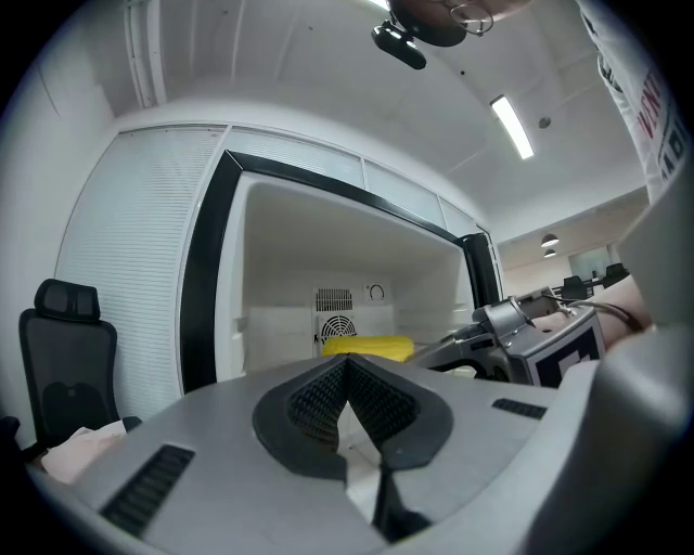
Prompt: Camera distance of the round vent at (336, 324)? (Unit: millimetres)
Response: 320 mm

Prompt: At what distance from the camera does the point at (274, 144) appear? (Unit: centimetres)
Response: 91.0 cm

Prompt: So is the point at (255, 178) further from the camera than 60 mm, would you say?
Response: yes

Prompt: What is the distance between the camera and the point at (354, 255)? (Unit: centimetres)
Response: 26.4 cm

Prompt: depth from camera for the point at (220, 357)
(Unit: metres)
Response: 0.071 m

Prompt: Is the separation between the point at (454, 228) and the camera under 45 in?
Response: no

